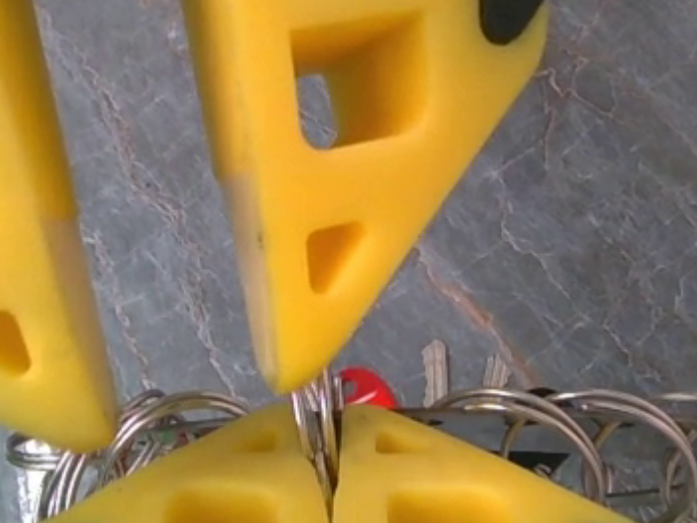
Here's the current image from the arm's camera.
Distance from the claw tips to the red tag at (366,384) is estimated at 16.2 cm.
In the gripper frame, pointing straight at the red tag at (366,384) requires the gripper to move down.
